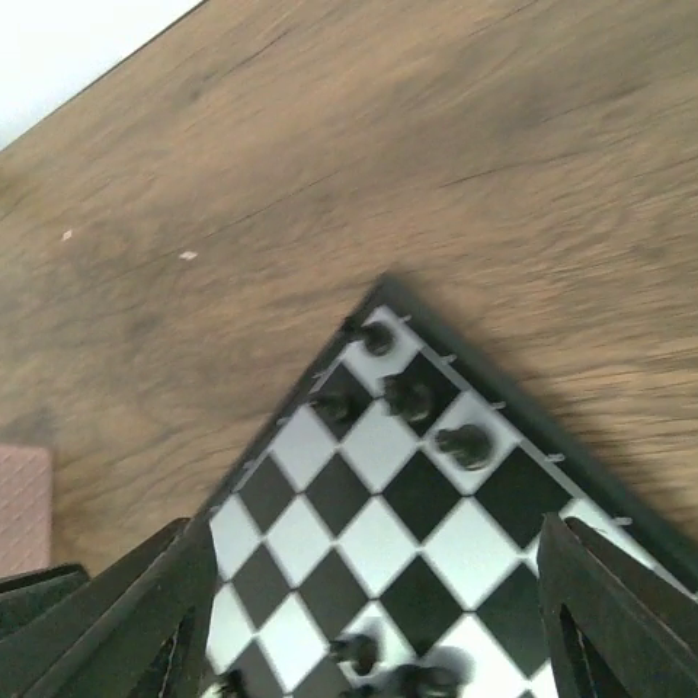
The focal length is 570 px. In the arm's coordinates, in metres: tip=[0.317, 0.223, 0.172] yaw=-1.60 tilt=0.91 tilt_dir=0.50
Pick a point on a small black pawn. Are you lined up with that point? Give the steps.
Small black pawn: pixel (358, 650)
Spot straight below the gripper: (598, 541)
Error right in the image ~ -0.099 m
Error up in the image ~ -0.045 m
Image right, in the arm's axes = (cos(yaw), sin(yaw)) = (cos(-1.60), sin(-1.60)) = (-0.029, -1.000)
Image up, in the arm's axes = (-sin(yaw), cos(yaw)) = (1.000, -0.029)
Move = error right * image right + error up * image up = -0.099 * (-0.029, -1.000) + (-0.045) * (1.000, -0.029) = (-0.042, 0.100) m
New position = tip + move = (0.317, 0.223) + (-0.042, 0.100) = (0.275, 0.323) m
Distance to move = sqrt((-0.042)**2 + 0.100**2) = 0.108 m
Lined up (within 0.02 m)? 0.108 >= 0.02, so no
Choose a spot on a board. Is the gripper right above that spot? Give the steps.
Board: pixel (351, 527)
Spot straight below the gripper: (598, 541)
Error right in the image ~ -0.105 m
Error up in the image ~ 0.006 m
Image right, in the arm's axes = (cos(yaw), sin(yaw)) = (cos(-1.60), sin(-1.60)) = (-0.029, -1.000)
Image up, in the arm's axes = (-sin(yaw), cos(yaw)) = (1.000, -0.029)
Move = error right * image right + error up * image up = -0.105 * (-0.029, -1.000) + 0.006 * (1.000, -0.029) = (0.009, 0.105) m
New position = tip + move = (0.317, 0.223) + (0.009, 0.105) = (0.326, 0.328) m
Distance to move = sqrt(0.009**2 + 0.105**2) = 0.105 m
Lined up (within 0.02 m)? 0.105 >= 0.02, so no
